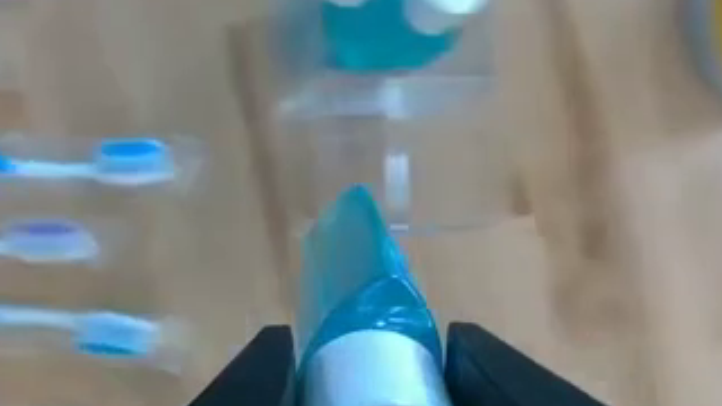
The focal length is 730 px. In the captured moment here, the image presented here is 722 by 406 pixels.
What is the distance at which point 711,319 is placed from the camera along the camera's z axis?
0.43 metres

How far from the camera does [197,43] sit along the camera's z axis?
0.33 metres

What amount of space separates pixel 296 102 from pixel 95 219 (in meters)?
0.10

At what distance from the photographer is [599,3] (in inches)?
15.58

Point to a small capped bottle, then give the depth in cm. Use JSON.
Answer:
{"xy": [366, 382], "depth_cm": 8.9}

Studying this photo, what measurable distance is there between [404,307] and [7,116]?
0.796ft

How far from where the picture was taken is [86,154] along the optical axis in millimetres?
306

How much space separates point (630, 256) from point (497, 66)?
128 millimetres

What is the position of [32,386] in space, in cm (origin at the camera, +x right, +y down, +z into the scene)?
(-13.7, 7.7, 29.5)

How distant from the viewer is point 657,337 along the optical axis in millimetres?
414

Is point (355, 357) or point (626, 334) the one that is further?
point (626, 334)

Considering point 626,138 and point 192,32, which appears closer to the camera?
point 192,32

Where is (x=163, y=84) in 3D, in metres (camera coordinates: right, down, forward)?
(-0.086, -0.052, 0.319)

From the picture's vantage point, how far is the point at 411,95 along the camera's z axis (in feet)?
1.17

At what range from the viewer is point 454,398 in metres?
0.10

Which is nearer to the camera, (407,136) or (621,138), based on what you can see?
(407,136)

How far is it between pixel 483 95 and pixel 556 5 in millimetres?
63

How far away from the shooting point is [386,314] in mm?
111
